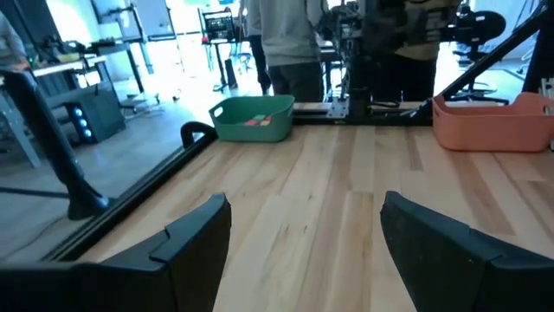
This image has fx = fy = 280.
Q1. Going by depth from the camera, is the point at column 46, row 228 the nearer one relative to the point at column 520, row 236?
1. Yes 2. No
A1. 2.

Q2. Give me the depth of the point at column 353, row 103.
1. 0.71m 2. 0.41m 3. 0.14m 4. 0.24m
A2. 1.

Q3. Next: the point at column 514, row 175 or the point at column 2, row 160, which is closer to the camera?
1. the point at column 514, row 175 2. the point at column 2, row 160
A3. 1.

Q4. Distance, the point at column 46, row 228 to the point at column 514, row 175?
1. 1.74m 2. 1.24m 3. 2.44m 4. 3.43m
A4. 3.

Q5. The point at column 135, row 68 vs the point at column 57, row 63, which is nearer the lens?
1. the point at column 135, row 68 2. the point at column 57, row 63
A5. 2.

